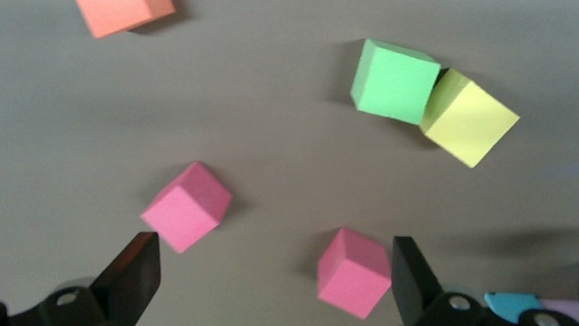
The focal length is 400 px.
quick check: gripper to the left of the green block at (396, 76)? Yes.
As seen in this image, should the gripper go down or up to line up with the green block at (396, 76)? Up.
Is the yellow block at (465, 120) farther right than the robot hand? Yes.
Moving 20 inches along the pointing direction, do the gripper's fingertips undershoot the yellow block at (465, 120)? No.
